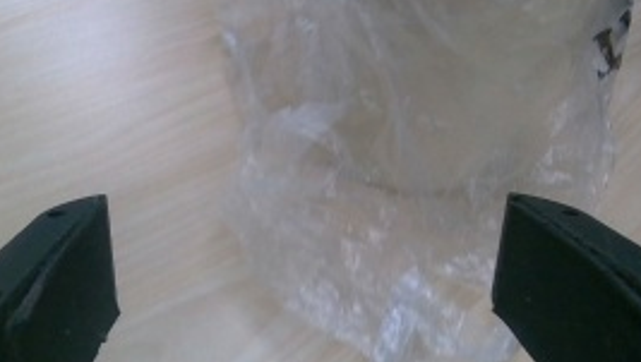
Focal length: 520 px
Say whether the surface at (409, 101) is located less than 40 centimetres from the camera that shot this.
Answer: yes
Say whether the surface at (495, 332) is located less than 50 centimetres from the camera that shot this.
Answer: yes
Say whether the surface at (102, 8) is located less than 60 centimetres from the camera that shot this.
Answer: yes
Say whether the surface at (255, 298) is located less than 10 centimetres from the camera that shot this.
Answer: no
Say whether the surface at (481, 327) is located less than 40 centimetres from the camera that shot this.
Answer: yes
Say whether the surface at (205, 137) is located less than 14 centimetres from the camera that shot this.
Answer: no
